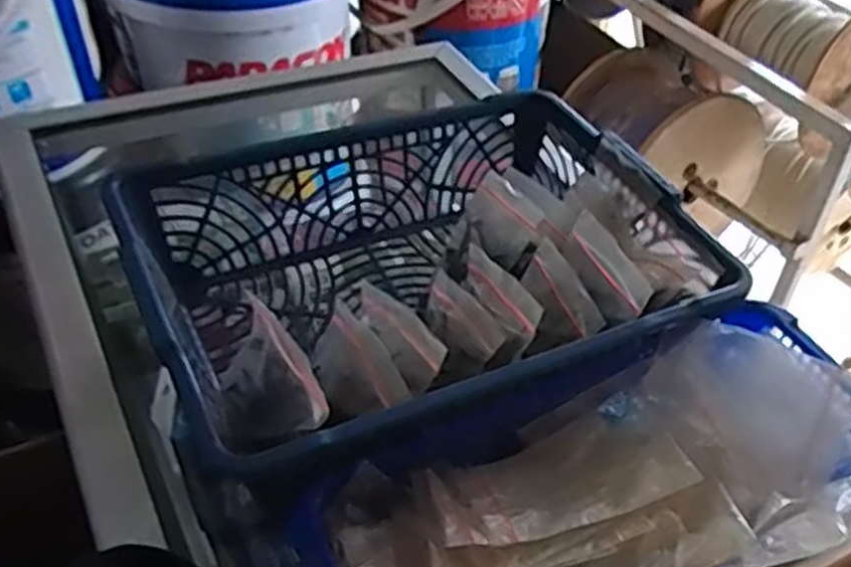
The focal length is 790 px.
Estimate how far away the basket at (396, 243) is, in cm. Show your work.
Edges: (177, 417), (749, 275)
Physical size ~ 34.0 cm
Size in pixels = sqrt((749 - 177)**2 + (417 - 275)**2) = 589 px
Distance = focal length * physical size / size in pixels = 790 * 34.0 / 589 = 45.6 cm
